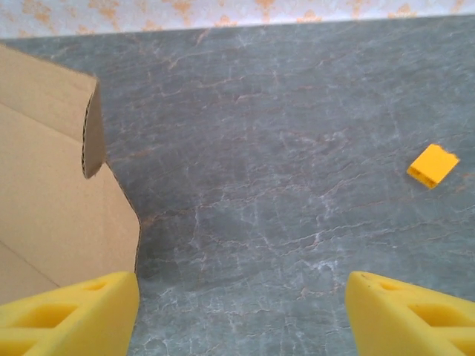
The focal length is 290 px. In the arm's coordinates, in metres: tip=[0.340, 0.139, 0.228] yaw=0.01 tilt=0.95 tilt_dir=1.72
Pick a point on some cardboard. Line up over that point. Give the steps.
Cardboard: at (70, 228)
Going straight down, the gripper lands at: (282, 312)
Error right in the image ≈ -0.159 m
Error up in the image ≈ 0.058 m
Image right, in the arm's axes = (cos(yaw), sin(yaw)) = (cos(0.01), sin(0.01)) = (1.000, 0.010)
Image up, in the arm's axes = (-sin(yaw), cos(yaw)) = (-0.010, 1.000)
Move = error right * image right + error up * image up = -0.159 * (1.000, 0.010) + 0.058 * (-0.010, 1.000) = (-0.160, 0.056) m
New position = tip + move = (0.340, 0.139) + (-0.160, 0.056) = (0.180, 0.195) m
Distance to move = sqrt((-0.160)^2 + 0.056^2) = 0.170 m
Lined up before moving (within 0.02 m)? 0.170 >= 0.02, so no
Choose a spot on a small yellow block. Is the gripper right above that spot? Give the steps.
Small yellow block: at (434, 163)
Going straight down, the gripper lands at: (282, 312)
Error right in the image ≈ 0.170 m
Error up in the image ≈ 0.142 m
Image right, in the arm's axes = (cos(yaw), sin(yaw)) = (cos(0.01), sin(0.01)) = (1.000, 0.010)
Image up, in the arm's axes = (-sin(yaw), cos(yaw)) = (-0.010, 1.000)
Move = error right * image right + error up * image up = 0.170 * (1.000, 0.010) + 0.142 * (-0.010, 1.000) = (0.169, 0.144) m
New position = tip + move = (0.340, 0.139) + (0.169, 0.144) = (0.509, 0.283) m
Distance to move = sqrt(0.169^2 + 0.144^2) = 0.222 m
Lined up (within 0.02 m)? 0.222 >= 0.02, so no
